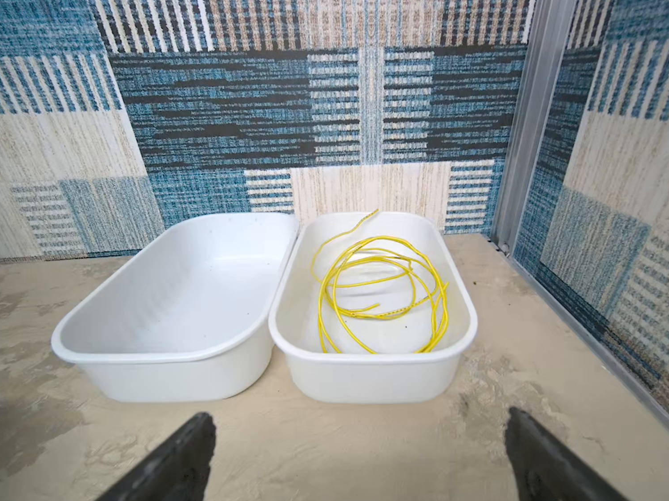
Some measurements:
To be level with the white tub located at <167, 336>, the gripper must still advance 18.5 centimetres.
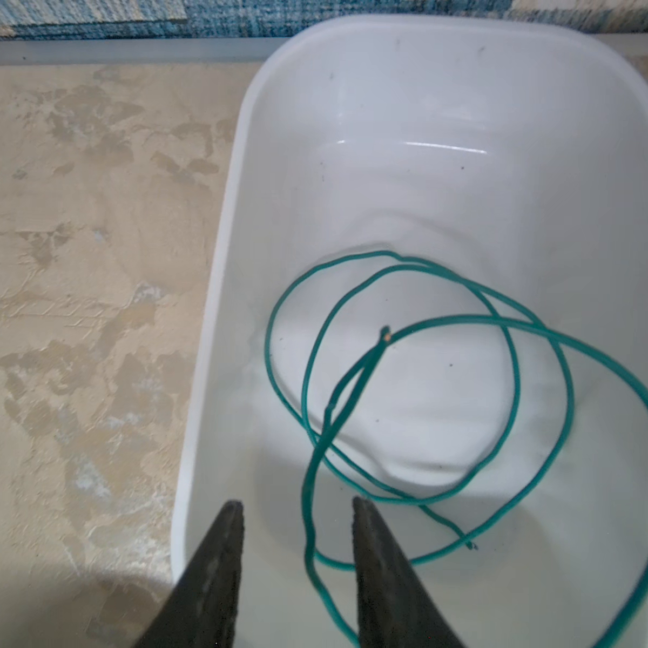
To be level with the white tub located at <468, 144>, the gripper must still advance 15.4 centimetres.
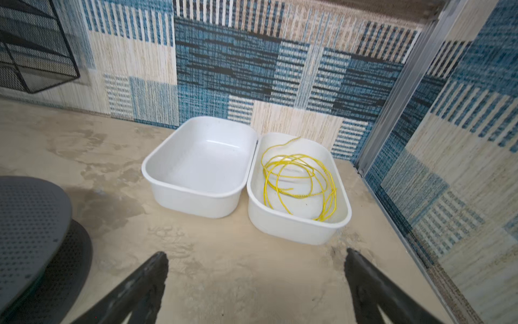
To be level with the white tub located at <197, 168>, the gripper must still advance 27.9 centimetres.
